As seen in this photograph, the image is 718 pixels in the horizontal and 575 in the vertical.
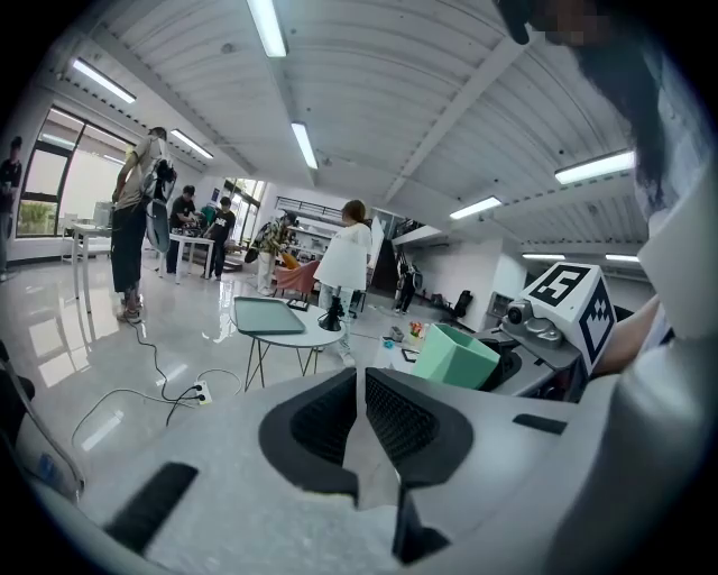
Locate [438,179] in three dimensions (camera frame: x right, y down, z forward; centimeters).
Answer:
(142.8, -196.7, 264.2)

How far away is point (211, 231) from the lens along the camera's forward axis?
100.28 inches

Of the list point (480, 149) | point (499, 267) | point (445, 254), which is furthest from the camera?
point (445, 254)

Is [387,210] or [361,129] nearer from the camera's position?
[361,129]

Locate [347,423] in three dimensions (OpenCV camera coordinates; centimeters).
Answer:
(-0.8, 8.4, 8.6)

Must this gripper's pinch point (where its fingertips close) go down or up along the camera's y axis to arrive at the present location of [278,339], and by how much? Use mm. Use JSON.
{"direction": "down", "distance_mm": 113}

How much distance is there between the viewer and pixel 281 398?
0.222ft

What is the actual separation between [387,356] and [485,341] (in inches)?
37.88

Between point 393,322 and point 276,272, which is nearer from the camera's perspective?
point 276,272

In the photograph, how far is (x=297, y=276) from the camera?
103.37 inches

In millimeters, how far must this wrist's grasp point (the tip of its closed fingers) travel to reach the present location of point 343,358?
1709

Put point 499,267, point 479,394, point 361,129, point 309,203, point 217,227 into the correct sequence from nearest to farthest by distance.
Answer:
point 479,394 < point 361,129 < point 217,227 < point 499,267 < point 309,203

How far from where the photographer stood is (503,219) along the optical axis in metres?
2.944

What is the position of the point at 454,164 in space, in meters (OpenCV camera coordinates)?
(1.471, -1.894, 2.093)

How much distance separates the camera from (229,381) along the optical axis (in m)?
0.907

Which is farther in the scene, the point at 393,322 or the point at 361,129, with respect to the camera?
the point at 393,322

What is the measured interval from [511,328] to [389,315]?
3.984m

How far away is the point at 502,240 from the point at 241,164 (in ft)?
23.225

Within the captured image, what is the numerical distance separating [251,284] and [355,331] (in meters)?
2.371

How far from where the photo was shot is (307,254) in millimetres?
3955

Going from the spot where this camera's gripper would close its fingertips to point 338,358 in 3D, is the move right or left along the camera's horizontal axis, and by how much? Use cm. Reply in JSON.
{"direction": "left", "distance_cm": 23.8}

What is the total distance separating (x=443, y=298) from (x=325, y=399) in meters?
6.221

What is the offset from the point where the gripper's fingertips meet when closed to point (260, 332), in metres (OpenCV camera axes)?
(-0.317, 0.092, 0.364)

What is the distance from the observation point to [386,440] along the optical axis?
0.077 metres

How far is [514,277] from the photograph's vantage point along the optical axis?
12.926 feet

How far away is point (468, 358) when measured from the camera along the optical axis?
0.314ft

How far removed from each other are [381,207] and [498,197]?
2710 millimetres
